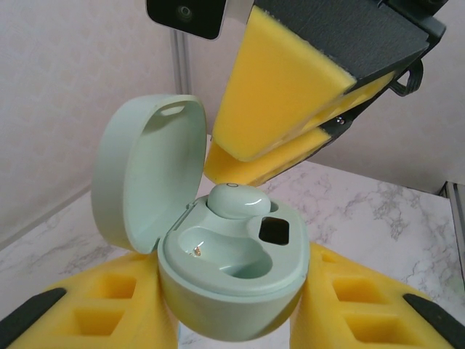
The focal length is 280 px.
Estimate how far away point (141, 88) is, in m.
0.722
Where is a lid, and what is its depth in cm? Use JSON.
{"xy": [150, 155], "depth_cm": 8.1}
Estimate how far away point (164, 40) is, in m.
0.746
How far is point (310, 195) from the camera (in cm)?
61.0
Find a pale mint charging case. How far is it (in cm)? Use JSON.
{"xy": [231, 283], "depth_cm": 5.8}
